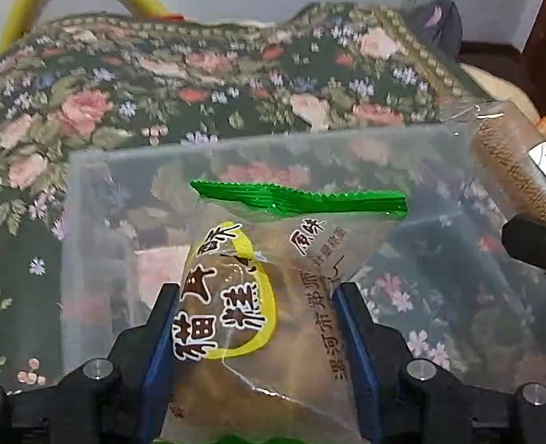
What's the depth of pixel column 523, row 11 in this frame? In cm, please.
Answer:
160.5
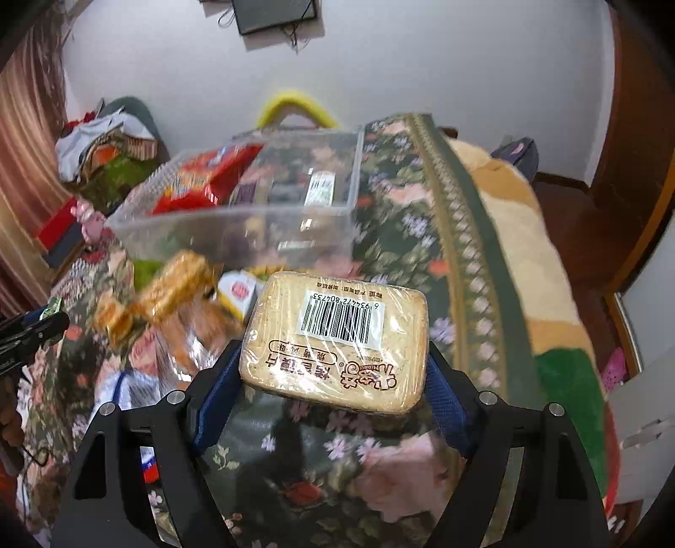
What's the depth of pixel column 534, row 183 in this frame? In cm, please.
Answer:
108.1
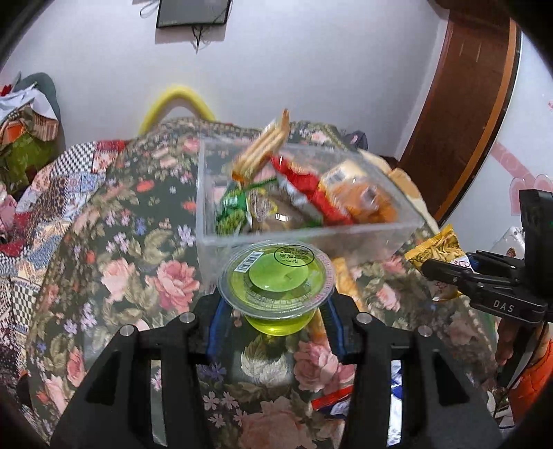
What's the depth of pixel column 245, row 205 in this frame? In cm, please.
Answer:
20.6
